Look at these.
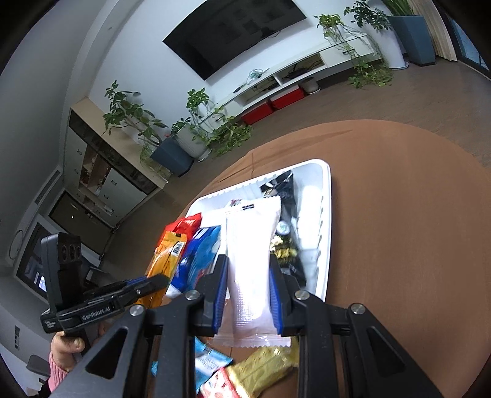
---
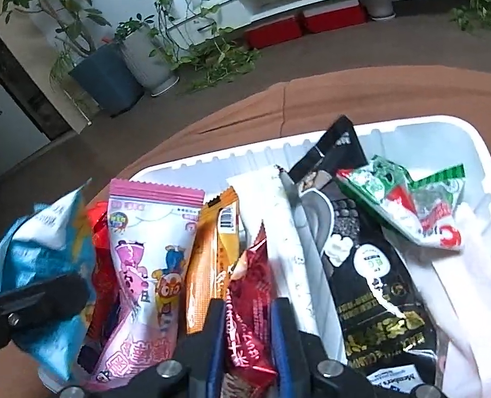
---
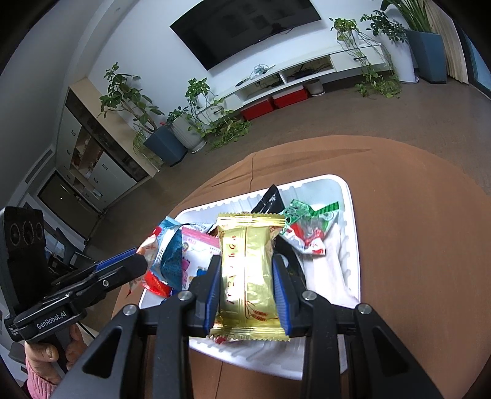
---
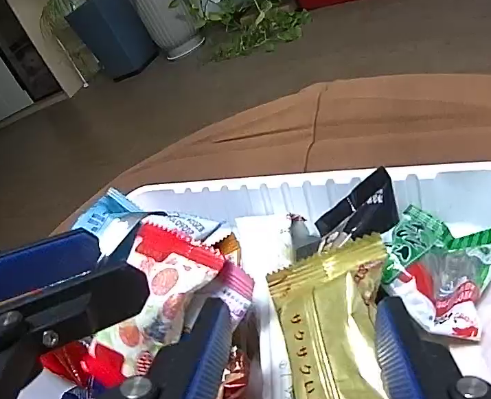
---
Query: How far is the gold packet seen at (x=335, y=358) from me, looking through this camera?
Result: 0.12 m
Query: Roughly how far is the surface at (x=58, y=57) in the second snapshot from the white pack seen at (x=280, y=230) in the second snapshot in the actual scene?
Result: 2.70 m
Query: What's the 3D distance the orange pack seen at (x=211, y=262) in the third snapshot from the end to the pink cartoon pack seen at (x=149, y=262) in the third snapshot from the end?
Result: 0.03 m
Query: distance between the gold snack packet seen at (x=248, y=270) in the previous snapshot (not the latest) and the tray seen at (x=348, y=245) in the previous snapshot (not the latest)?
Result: 0.08 m
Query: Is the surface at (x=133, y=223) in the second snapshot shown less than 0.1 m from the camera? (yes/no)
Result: no
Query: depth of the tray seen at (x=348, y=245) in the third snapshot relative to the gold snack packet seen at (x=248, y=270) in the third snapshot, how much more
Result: 0.02 m
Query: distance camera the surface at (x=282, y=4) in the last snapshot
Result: 1.75 m
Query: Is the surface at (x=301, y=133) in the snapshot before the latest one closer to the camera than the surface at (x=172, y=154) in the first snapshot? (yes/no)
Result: yes
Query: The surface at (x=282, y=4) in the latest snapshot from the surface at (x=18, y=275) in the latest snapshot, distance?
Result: 1.85 m
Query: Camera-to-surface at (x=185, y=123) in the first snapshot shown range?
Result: 1.79 m
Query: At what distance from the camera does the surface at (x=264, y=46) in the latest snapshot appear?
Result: 1.66 m
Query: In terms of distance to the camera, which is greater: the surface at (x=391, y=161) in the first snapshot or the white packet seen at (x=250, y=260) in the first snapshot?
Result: the surface at (x=391, y=161) in the first snapshot
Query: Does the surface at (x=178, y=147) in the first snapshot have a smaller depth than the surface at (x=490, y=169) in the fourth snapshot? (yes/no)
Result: no
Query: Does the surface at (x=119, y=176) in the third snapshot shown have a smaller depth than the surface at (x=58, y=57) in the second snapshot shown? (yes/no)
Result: no
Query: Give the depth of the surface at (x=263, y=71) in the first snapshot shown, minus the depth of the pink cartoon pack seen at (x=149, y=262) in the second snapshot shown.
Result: 1.30 m
